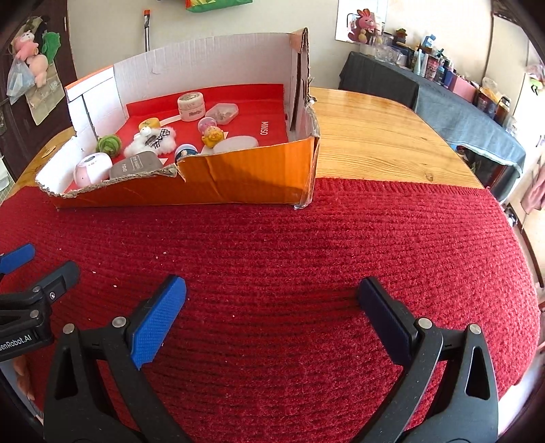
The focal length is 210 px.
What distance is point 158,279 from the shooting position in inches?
4.32

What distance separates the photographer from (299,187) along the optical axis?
0.425ft

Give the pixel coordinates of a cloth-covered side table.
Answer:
[443, 102]

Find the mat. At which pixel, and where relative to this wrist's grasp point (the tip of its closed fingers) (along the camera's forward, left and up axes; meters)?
(307, 256), offset (-0.008, -0.020, 0.014)

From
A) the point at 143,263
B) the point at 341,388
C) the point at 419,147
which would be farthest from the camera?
the point at 419,147

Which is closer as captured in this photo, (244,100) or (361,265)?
(361,265)

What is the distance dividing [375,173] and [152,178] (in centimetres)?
18.6

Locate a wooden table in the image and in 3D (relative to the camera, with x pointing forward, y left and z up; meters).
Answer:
[375, 136], at (0.235, -0.135, 0.104)

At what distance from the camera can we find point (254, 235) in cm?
13.0

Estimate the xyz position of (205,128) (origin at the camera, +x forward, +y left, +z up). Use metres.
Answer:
(0.197, 0.068, 0.092)

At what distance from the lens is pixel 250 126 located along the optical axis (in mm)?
220

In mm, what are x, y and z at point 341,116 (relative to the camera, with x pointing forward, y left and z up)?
(269, -103, 147)

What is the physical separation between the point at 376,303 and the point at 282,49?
0.945 ft

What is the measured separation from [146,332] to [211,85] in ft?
0.984

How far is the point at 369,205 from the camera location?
0.480ft

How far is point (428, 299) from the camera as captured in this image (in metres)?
0.100

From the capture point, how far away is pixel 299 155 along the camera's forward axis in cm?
10.9

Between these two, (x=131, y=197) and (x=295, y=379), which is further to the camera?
(x=131, y=197)

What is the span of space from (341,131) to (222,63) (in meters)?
0.185

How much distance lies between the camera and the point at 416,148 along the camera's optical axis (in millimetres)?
228
